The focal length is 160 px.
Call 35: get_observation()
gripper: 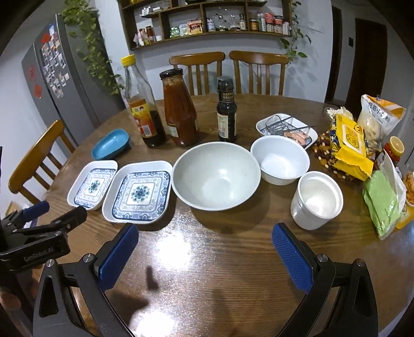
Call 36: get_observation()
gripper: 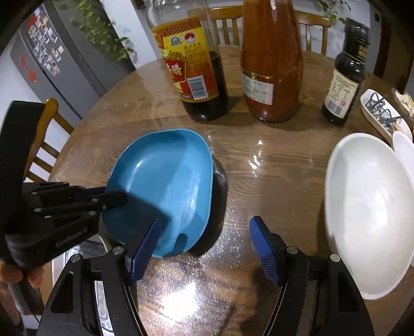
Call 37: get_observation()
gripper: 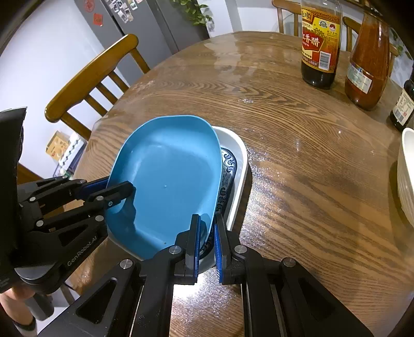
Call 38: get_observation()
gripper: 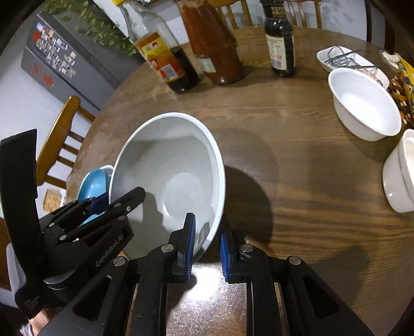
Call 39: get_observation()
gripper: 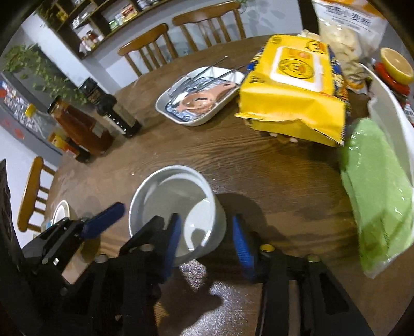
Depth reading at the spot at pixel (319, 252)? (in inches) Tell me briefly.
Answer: About 4.5 inches from the camera.
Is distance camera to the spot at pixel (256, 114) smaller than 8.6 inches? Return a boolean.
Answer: true
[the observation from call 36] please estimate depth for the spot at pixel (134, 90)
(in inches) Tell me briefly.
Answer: Maybe 13.0 inches.
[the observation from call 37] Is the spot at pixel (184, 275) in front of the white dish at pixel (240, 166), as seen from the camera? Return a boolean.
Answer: true
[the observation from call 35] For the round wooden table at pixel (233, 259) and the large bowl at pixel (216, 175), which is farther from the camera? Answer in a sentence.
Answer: The large bowl is further.
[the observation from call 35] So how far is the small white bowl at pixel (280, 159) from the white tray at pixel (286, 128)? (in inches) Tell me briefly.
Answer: Roughly 4.5 inches.
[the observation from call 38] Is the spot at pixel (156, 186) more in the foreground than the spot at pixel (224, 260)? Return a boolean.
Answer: false
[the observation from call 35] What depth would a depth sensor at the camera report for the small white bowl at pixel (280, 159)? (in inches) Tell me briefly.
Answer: Close to 12.5 inches.
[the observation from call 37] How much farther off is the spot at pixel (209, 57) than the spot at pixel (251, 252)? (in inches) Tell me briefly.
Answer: Approximately 9.1 inches.
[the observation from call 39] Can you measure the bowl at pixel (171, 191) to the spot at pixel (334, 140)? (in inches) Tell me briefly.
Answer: Roughly 6.2 inches.
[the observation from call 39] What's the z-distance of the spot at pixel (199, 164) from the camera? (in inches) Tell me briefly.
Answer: Roughly 8.3 inches.
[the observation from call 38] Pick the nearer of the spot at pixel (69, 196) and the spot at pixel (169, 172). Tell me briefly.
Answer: Should be the spot at pixel (169, 172).
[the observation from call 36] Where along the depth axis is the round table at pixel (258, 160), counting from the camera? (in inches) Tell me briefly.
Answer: Roughly 6.6 inches.
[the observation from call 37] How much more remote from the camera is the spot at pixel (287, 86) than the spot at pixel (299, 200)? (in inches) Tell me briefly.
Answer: by 2.7 inches
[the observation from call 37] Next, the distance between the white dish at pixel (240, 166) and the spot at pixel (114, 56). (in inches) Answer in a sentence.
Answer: I'd say 24.5 inches.
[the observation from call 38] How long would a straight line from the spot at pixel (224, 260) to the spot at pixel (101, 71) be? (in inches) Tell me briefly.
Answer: Looks like 53.0 inches.
